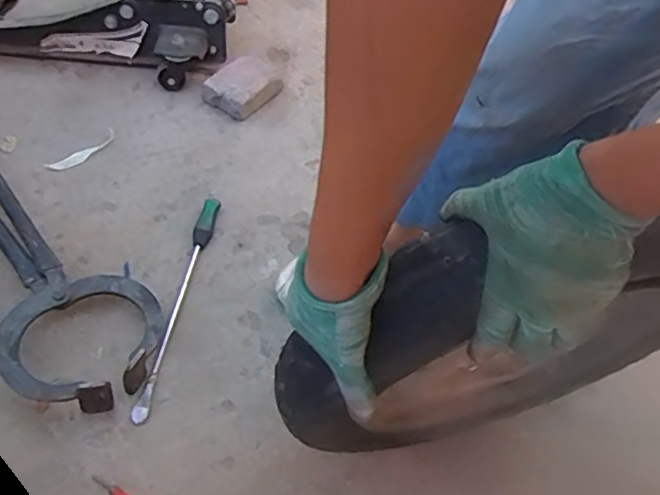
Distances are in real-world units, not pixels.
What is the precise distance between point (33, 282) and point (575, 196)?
708mm

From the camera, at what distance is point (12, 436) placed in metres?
0.709

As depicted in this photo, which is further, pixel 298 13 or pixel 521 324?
pixel 298 13

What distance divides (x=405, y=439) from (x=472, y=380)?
0.115m

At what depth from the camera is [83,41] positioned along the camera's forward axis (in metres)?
1.136

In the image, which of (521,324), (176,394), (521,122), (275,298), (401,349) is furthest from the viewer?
(275,298)

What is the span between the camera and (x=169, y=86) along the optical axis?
113.0 cm

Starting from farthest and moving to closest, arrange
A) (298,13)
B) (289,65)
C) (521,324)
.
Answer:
(298,13)
(289,65)
(521,324)

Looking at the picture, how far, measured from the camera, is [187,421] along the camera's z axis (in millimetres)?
755

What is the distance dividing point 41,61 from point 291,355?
3.110ft

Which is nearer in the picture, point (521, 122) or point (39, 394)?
point (521, 122)

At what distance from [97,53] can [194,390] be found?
0.743m

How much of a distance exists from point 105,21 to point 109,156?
284 millimetres

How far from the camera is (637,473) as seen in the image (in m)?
0.812

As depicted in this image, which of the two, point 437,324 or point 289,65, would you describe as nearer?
point 437,324

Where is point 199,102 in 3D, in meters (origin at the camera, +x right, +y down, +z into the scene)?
(-0.251, -0.279, 1.138)

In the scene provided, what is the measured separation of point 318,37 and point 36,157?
0.668 metres

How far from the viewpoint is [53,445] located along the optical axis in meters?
0.714

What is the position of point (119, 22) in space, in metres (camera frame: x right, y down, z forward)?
(-0.401, -0.429, 1.117)

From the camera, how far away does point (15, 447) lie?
70.3 centimetres

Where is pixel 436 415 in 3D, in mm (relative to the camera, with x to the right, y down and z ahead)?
(121, 193, 698)

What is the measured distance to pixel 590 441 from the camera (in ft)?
2.710

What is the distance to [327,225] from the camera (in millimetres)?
377
